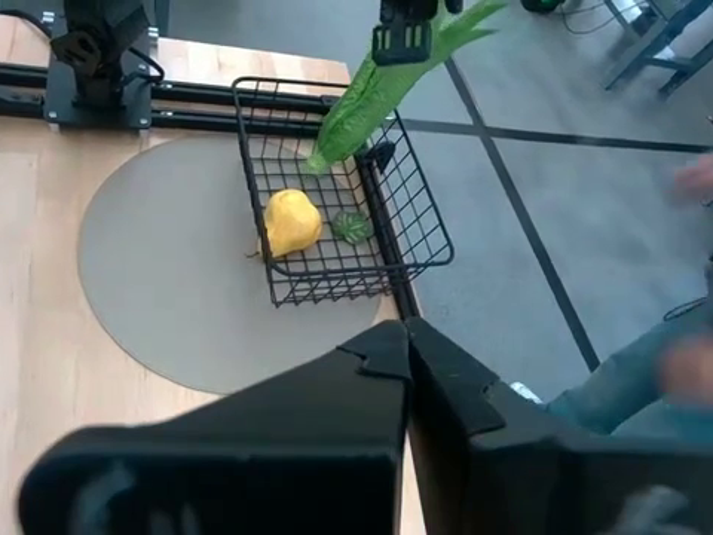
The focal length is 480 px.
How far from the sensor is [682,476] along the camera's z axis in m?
0.033

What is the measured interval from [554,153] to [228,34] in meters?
1.741

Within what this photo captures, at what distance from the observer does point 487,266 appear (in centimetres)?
194.7

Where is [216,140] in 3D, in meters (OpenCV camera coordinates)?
(-0.206, -0.186, 0.688)

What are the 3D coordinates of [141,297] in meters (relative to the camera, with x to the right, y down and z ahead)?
(-0.244, 0.035, 0.531)

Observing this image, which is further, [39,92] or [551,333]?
[551,333]

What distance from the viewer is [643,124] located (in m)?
3.049

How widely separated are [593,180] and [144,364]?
8.443 ft

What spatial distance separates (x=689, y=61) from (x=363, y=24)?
229.7 cm

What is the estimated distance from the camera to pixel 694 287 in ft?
7.726

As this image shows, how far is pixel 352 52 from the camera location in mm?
2392

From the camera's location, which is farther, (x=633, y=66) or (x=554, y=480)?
(x=633, y=66)

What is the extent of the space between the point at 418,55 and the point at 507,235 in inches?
67.10

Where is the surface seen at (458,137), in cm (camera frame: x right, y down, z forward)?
(48.9, -62.8, 231.5)

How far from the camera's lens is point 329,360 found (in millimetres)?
80

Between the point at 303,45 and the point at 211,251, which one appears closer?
the point at 211,251

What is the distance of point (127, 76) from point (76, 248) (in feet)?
0.810

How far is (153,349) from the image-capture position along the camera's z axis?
1.662 feet

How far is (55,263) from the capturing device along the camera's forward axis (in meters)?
0.514

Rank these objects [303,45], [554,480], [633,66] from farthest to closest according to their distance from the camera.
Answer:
1. [633,66]
2. [303,45]
3. [554,480]

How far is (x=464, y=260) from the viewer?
6.283 feet

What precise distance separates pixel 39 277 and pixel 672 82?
3980 mm

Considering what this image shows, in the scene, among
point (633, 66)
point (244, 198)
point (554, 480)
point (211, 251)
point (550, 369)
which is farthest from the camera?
point (633, 66)
